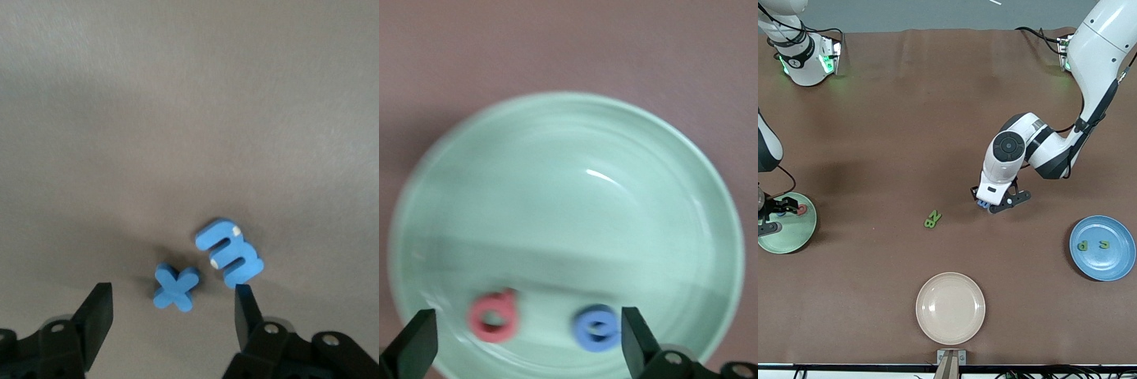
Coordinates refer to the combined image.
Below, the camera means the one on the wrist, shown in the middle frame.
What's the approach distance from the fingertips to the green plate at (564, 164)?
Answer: 3.4 centimeters
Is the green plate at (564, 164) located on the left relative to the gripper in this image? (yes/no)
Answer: no
